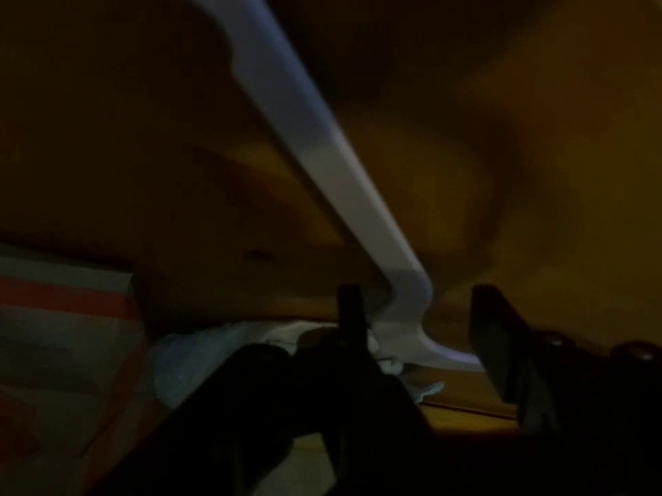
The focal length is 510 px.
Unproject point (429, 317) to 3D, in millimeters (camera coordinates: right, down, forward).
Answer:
(44, 31, 223)

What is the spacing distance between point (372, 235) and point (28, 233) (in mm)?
110

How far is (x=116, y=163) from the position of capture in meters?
0.129

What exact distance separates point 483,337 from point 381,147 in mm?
74

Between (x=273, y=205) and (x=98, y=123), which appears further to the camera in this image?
(x=273, y=205)

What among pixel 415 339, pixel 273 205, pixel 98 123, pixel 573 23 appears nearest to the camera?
pixel 573 23

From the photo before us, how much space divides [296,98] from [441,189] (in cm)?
5.0

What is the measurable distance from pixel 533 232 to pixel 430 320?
87 mm

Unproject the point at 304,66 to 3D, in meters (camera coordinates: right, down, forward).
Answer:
(-0.005, -0.035, 0.098)

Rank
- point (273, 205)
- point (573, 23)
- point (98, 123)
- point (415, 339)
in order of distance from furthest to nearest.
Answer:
point (415, 339)
point (273, 205)
point (98, 123)
point (573, 23)

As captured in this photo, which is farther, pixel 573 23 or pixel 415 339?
pixel 415 339

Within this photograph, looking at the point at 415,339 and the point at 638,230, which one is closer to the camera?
the point at 638,230

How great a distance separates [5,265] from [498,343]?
0.153m

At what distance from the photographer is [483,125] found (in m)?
0.110

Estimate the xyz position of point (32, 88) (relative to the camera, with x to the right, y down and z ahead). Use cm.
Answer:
(-6.3, -3.4, 10.7)

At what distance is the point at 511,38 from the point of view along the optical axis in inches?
3.54

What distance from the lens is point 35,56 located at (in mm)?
99

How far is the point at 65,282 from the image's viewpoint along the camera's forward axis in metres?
0.166

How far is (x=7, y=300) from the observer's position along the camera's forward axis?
0.514 feet

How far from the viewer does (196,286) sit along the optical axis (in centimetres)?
19.7

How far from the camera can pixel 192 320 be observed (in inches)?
9.15

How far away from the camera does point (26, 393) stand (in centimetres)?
15.1

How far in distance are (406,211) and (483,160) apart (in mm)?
30
